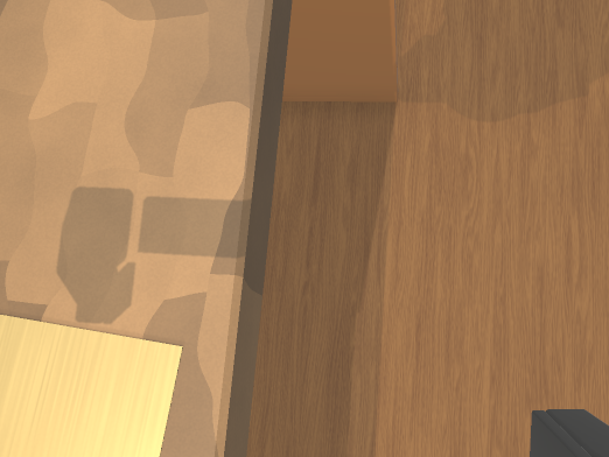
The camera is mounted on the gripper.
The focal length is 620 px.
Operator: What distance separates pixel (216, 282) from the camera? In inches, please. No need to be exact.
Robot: 7 in.
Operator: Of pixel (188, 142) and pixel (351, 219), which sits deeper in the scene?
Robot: Pixel (351, 219).
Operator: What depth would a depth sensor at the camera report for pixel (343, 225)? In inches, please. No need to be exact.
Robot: 38 in.
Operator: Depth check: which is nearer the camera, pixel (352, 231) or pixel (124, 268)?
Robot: Pixel (124, 268).
